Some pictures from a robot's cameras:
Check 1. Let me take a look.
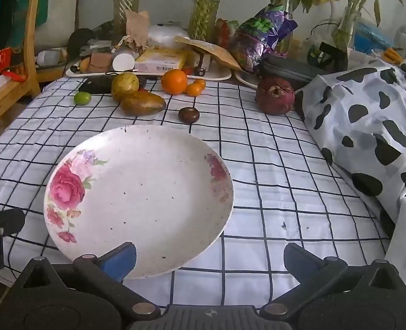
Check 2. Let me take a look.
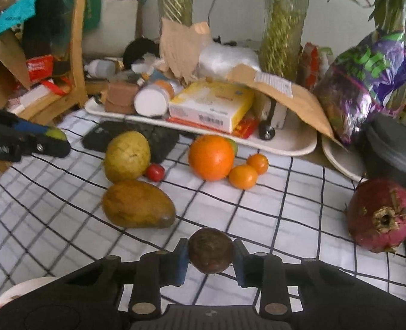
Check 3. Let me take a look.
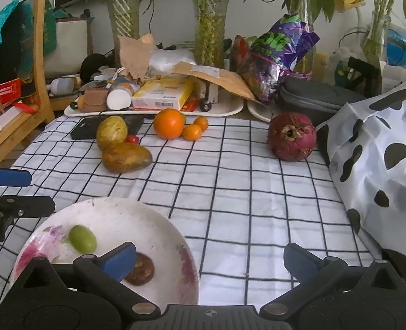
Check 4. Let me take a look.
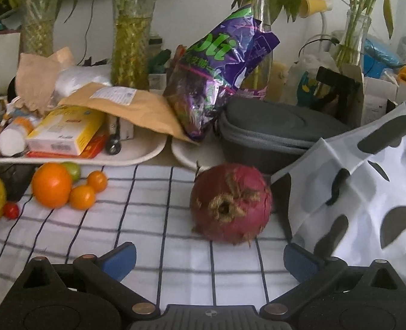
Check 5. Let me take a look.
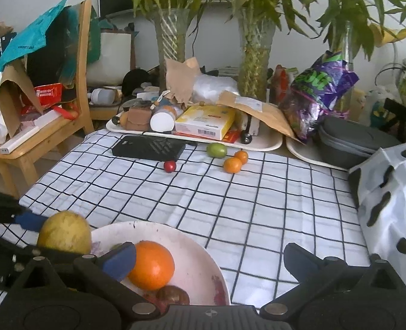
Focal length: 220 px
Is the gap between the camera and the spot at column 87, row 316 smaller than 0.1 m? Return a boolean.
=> True
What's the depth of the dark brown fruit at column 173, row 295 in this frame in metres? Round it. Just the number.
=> 0.19
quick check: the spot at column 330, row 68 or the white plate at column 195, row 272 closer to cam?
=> white plate at column 195, row 272
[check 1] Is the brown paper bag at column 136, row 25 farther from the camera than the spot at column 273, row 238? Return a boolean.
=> True
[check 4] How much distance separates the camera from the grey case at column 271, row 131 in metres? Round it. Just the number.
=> 0.25
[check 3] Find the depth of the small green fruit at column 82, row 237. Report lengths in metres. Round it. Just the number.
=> 0.20
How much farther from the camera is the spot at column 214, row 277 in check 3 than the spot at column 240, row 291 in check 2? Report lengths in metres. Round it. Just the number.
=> 0.03
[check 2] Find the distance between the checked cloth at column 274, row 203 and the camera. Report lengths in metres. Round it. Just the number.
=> 0.24
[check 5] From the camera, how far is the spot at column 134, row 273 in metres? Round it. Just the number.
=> 0.19
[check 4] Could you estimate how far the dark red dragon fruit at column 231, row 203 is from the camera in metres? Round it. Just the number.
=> 0.17
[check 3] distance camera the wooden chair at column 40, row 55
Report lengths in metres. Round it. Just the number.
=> 0.64
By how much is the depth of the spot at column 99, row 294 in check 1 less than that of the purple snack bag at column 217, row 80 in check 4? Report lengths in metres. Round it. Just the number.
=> 0.24
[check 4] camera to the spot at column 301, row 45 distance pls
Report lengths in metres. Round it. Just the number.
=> 0.78
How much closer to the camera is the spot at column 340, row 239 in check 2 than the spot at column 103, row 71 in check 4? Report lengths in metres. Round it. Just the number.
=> 0.20
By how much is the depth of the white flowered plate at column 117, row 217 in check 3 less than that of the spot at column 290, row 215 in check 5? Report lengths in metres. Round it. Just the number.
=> 0.07
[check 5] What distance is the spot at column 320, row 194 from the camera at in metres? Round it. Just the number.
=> 0.34
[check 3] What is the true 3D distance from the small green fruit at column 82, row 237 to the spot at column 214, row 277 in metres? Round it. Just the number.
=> 0.14
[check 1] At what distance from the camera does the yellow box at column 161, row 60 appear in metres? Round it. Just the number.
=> 0.50
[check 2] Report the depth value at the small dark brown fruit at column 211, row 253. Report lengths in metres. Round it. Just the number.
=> 0.12
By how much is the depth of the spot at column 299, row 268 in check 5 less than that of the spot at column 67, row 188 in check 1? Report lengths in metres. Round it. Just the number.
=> 0.12
